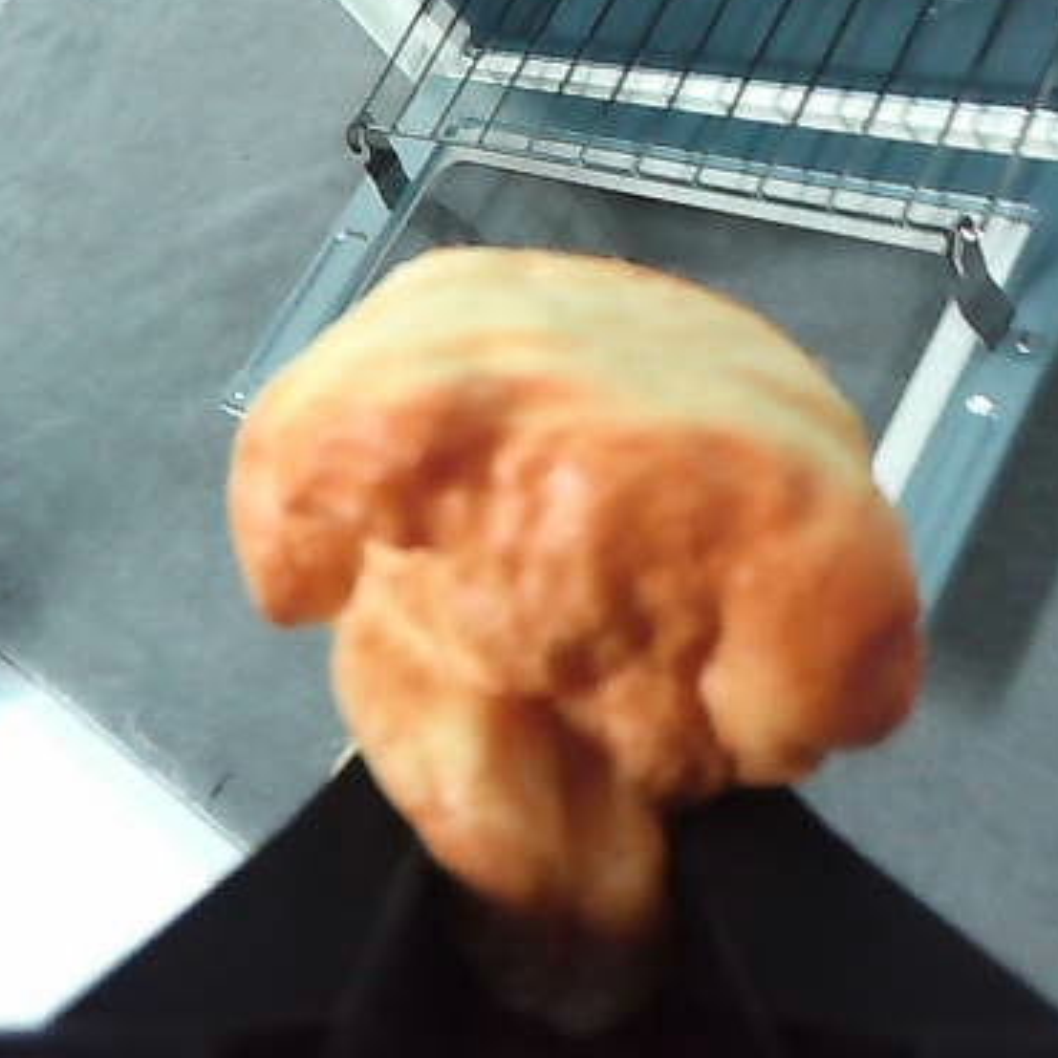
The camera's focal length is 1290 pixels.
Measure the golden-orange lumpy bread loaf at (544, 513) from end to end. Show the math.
True span ≈ 4.5 cm
Edges: (365, 298), (767, 780)
Span in pixels = √((767 − 365)² + (780 − 298)²) = 628 px
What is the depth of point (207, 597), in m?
0.511
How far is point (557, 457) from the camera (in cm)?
8.2
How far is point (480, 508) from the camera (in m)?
0.082
